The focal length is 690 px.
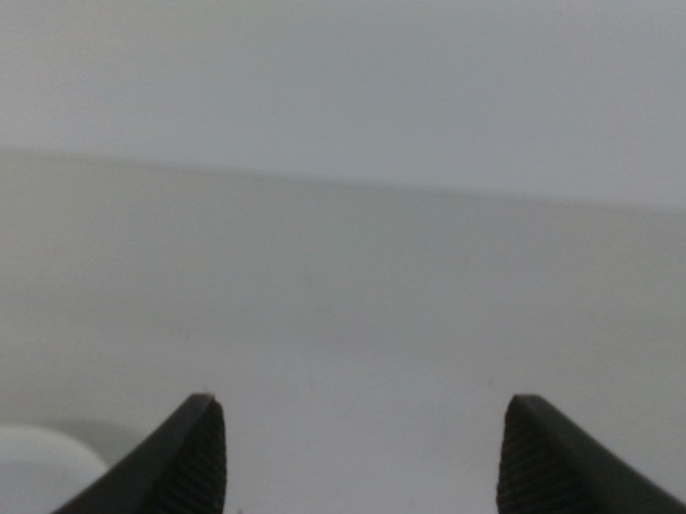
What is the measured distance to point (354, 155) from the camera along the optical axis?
2.053 ft

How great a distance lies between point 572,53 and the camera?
53.8cm

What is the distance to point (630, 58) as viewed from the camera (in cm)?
53.3

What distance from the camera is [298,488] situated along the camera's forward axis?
0.421 meters

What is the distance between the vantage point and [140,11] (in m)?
0.573

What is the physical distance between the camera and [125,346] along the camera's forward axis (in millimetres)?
505

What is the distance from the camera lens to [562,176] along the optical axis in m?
0.604

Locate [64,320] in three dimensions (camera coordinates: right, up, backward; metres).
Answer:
(-0.210, -0.048, -0.516)

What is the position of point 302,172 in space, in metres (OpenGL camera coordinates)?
(-0.038, 0.080, -0.647)

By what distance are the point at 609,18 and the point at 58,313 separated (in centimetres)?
47.0

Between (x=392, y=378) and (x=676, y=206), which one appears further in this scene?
(x=676, y=206)

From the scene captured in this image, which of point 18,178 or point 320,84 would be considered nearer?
point 320,84

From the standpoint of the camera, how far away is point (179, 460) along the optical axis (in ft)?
0.298

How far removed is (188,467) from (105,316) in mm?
461

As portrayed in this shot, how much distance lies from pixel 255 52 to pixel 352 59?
8.3 centimetres

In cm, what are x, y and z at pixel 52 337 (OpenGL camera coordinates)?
(-21.5, -6.0, -50.5)

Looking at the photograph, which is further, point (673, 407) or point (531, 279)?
point (531, 279)

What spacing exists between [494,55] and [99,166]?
0.386 metres

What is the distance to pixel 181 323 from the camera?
0.523 meters

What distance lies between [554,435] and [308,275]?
18.56 inches

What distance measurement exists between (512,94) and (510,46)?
4.1cm

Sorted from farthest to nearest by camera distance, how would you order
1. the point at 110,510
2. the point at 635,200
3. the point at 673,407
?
the point at 635,200, the point at 673,407, the point at 110,510

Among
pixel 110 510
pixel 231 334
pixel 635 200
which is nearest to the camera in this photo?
pixel 110 510
